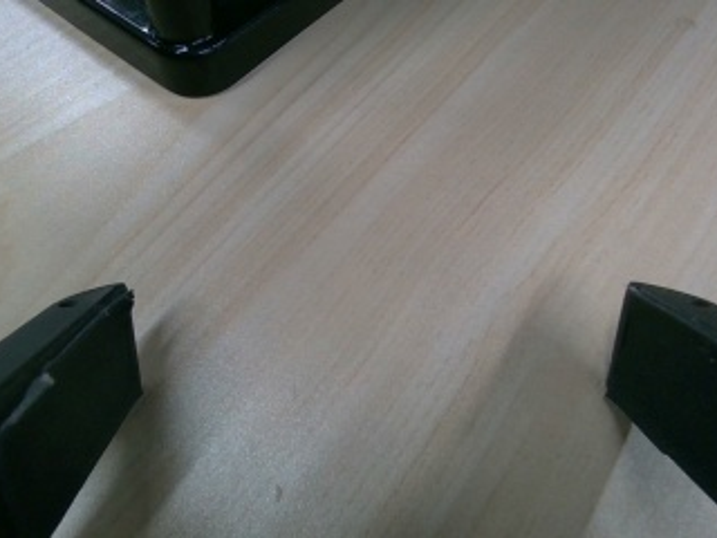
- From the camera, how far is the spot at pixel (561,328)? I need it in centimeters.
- 10.6 centimeters
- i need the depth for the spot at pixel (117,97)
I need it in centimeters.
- 12.7 centimeters
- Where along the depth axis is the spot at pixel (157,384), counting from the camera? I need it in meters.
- 0.094 meters
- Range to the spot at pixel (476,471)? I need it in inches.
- 3.6 inches
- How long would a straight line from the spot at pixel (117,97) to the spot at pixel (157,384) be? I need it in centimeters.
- 8.1 centimeters
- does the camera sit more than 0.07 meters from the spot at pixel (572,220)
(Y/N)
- Y
